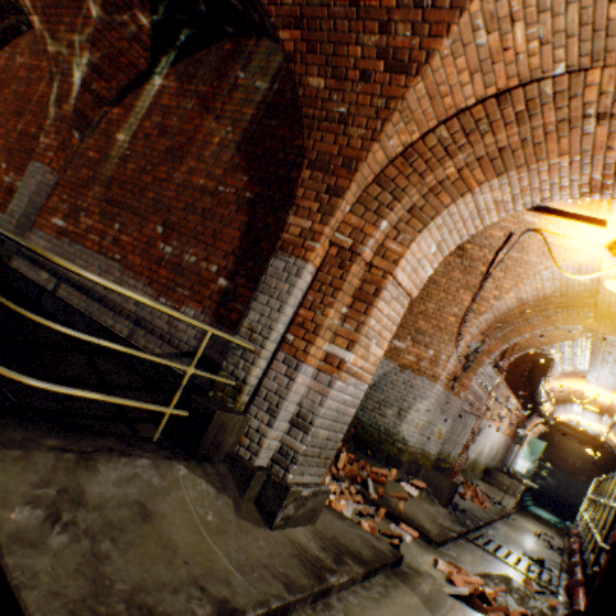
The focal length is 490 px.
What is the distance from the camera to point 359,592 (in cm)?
420

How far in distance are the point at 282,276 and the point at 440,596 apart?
379cm

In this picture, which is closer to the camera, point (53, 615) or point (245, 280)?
point (53, 615)

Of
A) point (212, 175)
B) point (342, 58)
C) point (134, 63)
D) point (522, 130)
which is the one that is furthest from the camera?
point (134, 63)

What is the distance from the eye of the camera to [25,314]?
120 inches

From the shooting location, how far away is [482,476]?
1663 centimetres

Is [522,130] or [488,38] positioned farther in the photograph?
[522,130]

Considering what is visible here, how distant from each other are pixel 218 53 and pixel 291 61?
2.29 meters

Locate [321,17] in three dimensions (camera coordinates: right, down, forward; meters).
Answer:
(0.13, -2.57, 4.45)

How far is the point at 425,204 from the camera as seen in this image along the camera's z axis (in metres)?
4.49

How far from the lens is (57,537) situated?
254cm

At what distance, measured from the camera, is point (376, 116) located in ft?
14.4

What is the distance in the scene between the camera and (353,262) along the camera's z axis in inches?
177

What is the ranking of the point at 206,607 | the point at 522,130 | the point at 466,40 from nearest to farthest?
the point at 206,607 → the point at 466,40 → the point at 522,130

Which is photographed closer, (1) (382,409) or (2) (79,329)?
(2) (79,329)

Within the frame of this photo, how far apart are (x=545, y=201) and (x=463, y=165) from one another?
95 cm

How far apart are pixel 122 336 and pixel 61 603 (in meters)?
3.82

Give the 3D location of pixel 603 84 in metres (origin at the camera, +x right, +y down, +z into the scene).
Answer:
(2.37, -1.79, 3.91)

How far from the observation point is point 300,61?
188 inches

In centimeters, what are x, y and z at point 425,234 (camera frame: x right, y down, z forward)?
(109, -66, 449)

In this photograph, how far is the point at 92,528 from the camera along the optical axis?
2750 mm

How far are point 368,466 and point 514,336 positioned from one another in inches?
160

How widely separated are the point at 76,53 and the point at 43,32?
911 mm
